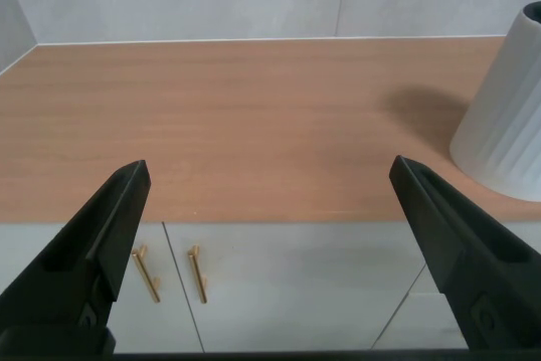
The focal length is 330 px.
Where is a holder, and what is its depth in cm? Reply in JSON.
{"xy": [525, 110], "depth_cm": 36.2}
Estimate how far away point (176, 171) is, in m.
0.47
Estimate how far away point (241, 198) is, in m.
0.43
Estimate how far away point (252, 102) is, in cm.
61.4
